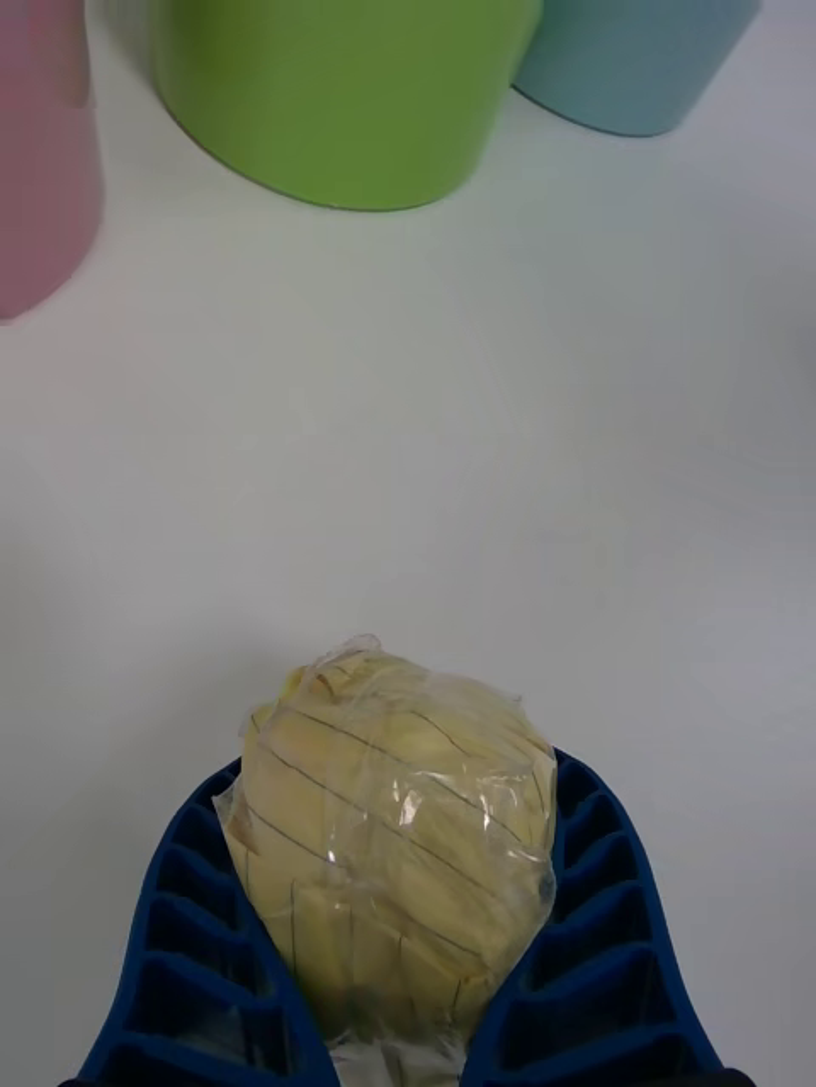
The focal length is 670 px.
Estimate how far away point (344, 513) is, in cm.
21.7
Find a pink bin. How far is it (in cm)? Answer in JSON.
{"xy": [50, 157], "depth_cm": 18.9}
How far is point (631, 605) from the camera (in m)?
0.23
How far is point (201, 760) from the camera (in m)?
0.17
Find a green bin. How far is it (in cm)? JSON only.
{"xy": [339, 104], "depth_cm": 23.8}
